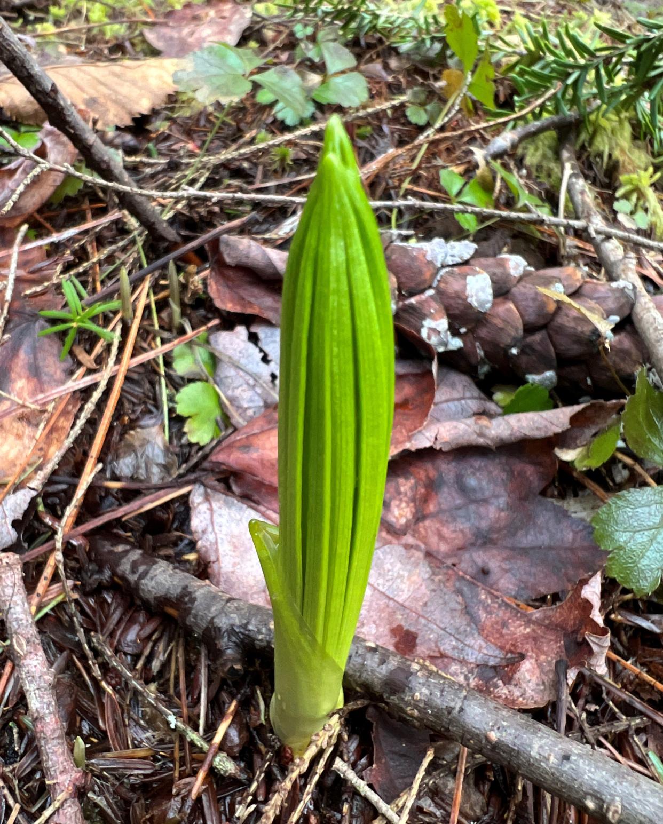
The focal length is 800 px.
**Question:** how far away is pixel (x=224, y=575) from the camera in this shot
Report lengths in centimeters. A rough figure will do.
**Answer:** Approximately 18 cm

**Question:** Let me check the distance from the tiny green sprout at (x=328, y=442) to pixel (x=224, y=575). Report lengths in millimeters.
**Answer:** Approximately 72 mm

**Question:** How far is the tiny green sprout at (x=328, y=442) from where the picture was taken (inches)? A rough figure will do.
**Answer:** Approximately 5 in

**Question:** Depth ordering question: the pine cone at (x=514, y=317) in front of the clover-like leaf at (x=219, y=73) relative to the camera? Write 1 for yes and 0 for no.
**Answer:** 1

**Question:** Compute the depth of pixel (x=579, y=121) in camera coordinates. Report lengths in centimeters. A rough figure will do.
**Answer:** Approximately 26 cm

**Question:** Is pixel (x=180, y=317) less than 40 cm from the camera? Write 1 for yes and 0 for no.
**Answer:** 1

